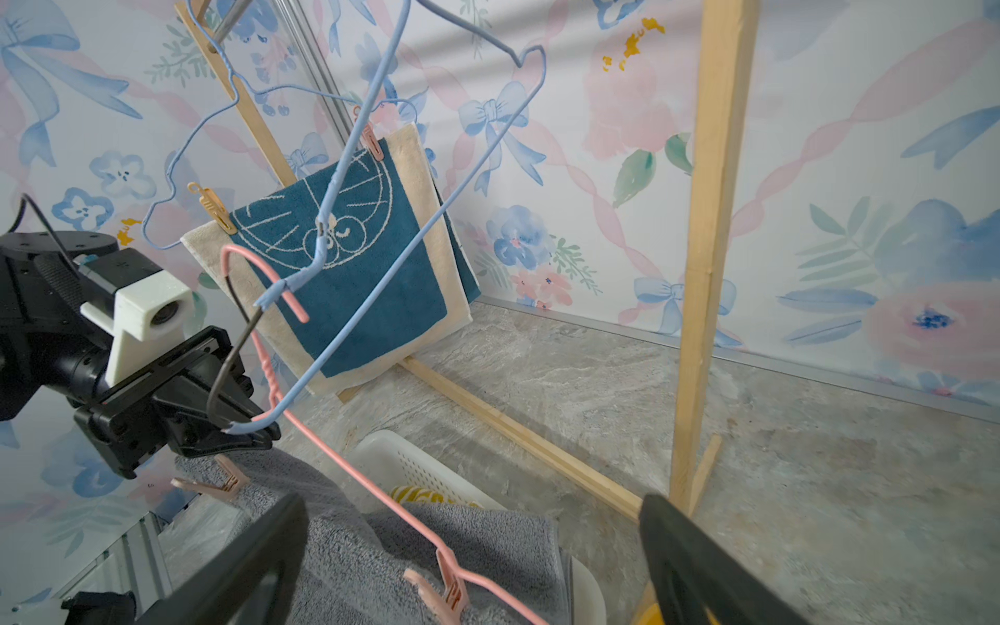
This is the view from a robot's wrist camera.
Question: How far in front of the end effector tip, along its axis, is the grey towel at 362,550? No need to be exact. Spell it out.
Answer: Four inches

Question: wrist cam: the grey towel at 362,550 above or below the jaws' center line, how far
No need to be exact. Spell it out.
Answer: Down: seven inches

Question: For alignment with the grey towel at 362,550, what lateral step should the arm take? No need to be exact. Spell it out.
Answer: Left: three inches

